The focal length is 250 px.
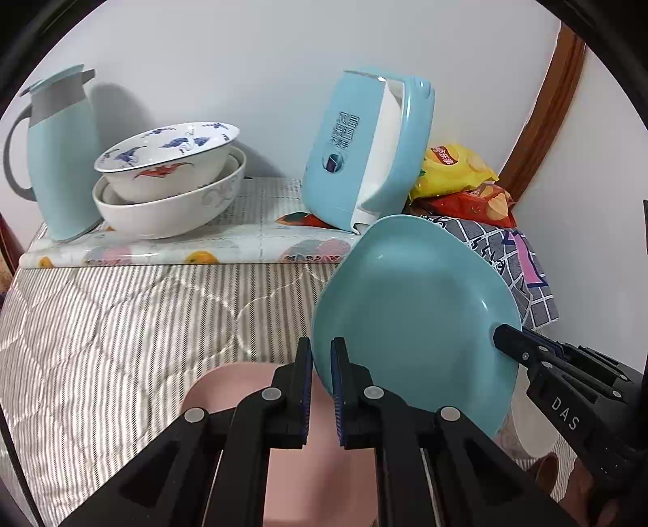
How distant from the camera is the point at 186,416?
0.199ft

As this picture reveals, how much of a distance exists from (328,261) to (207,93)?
0.29 metres

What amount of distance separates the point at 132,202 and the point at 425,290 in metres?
0.27

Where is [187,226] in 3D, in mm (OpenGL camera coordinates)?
(-133, 55, -221)

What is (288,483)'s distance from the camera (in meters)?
0.14

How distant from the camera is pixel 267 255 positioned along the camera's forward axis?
0.25 metres

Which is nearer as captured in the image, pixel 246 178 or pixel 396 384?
pixel 396 384

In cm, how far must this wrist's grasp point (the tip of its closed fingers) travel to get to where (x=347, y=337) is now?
1.6

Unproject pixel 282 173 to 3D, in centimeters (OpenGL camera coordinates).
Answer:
(-6.2, 18.1, -38.7)

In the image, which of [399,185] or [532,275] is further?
[532,275]

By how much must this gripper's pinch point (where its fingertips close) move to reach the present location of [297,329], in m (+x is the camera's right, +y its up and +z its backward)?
(-0.020, -0.010, -0.098)

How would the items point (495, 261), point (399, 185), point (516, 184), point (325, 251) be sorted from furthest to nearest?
point (516, 184), point (495, 261), point (325, 251), point (399, 185)

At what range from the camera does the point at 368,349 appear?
134 mm

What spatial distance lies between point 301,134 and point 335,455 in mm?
406

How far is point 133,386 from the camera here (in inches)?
6.14

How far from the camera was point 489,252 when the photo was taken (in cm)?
28.7

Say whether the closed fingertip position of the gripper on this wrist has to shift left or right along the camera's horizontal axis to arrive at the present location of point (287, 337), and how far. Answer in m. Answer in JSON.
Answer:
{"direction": "left", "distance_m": 0.029}

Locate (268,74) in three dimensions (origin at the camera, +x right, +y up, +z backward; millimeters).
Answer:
(-71, 287, -250)

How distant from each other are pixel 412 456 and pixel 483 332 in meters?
0.14

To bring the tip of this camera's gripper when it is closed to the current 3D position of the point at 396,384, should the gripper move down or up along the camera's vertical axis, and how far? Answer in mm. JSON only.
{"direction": "down", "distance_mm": 23}

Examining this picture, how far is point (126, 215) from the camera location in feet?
0.56

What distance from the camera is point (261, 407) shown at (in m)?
0.07

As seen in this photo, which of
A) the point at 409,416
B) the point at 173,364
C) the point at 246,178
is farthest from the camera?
the point at 246,178

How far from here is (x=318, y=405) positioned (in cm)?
17.2

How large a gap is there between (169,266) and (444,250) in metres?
0.27

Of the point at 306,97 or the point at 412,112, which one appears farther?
the point at 306,97

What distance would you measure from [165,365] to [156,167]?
0.17m
